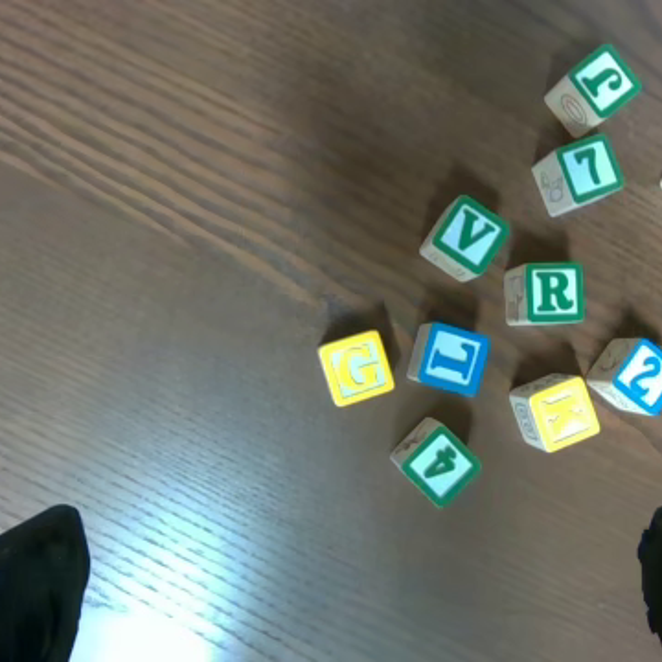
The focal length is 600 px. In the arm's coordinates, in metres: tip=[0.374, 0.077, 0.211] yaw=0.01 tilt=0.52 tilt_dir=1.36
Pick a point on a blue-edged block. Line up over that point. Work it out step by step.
Blue-edged block: at (451, 350)
Where the gripper would land: (305, 417)
Offset right in the picture ≈ 0.069 m
Offset up in the picture ≈ 0.035 m
Picture right, in the arm's axes = (cos(yaw), sin(yaw)) = (cos(0.01), sin(0.01)) = (1.000, 0.010)
Picture up, in the arm's axes = (-sin(yaw), cos(yaw)) = (-0.010, 1.000)
Move = offset right · picture right + offset up · picture up = 0.069 · (1.000, 0.010) + 0.035 · (-0.010, 1.000) = (0.069, 0.036) m
Target = tip + move = (0.374, 0.077) + (0.069, 0.036) = (0.443, 0.113) m
Distance to move = √(0.069² + 0.036²) = 0.078 m
Lined up already (within 0.02 m)? 0.078 ≥ 0.02, so no
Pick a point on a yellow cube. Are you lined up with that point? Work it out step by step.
Yellow cube: at (352, 357)
Where the gripper would land: (305, 417)
Offset right in the picture ≈ 0.021 m
Offset up in the picture ≈ 0.031 m
Picture right, in the arm's axes = (cos(yaw), sin(yaw)) = (cos(0.01), sin(0.01)) = (1.000, 0.010)
Picture up, in the arm's axes = (-sin(yaw), cos(yaw)) = (-0.010, 1.000)
Move = offset right · picture right + offset up · picture up = 0.021 · (1.000, 0.010) + 0.031 · (-0.010, 1.000) = (0.021, 0.031) m
Target = tip + move = (0.374, 0.077) + (0.021, 0.031) = (0.395, 0.108) m
Distance to move = √(0.021² + 0.031²) = 0.037 m
Lined up (within 0.02 m)? 0.037 ≥ 0.02, so no
